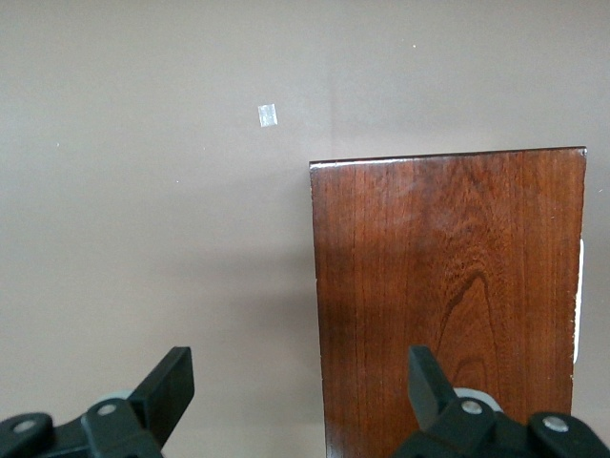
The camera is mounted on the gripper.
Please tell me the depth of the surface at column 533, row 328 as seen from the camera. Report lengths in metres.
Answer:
0.363
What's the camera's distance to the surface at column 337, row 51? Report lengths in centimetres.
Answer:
52.1
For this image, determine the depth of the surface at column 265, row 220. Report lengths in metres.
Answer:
0.562
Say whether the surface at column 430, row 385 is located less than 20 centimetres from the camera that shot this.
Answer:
Yep.
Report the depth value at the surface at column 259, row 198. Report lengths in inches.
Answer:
21.9
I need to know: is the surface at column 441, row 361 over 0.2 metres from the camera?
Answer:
Yep.
